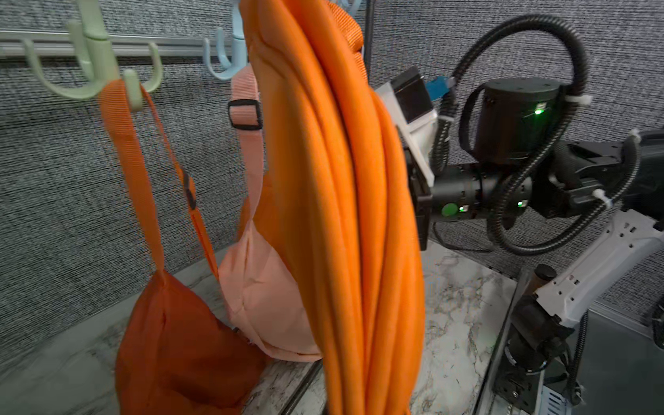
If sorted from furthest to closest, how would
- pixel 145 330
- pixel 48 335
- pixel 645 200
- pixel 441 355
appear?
pixel 48 335, pixel 441 355, pixel 645 200, pixel 145 330

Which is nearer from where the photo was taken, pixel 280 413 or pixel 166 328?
pixel 166 328

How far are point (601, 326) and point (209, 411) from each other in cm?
83.0

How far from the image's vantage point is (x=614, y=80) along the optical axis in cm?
48.3

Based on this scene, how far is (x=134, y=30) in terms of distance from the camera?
541mm

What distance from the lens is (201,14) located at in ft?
1.985

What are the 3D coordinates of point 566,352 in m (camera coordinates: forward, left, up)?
(0.488, -0.483, -0.278)

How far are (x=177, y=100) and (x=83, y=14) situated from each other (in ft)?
1.551

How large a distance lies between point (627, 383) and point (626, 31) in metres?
0.635

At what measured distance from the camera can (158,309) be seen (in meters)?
0.273

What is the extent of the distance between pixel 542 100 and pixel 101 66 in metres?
0.337

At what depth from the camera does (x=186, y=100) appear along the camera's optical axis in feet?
2.120

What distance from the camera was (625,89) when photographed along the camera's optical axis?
0.476m

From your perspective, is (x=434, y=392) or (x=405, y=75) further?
(x=434, y=392)

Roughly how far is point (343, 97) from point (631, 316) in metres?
0.930

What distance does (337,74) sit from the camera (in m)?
0.066

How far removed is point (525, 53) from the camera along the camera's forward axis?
565mm

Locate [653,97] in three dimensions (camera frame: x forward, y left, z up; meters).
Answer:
(0.454, -0.610, 0.196)

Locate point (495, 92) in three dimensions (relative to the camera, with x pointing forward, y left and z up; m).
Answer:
(0.210, -0.135, 0.088)

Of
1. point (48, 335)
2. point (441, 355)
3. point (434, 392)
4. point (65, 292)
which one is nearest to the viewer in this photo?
point (434, 392)

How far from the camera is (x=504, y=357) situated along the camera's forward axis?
493 millimetres

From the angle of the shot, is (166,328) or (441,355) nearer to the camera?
(166,328)

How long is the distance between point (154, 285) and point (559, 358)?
2.313ft
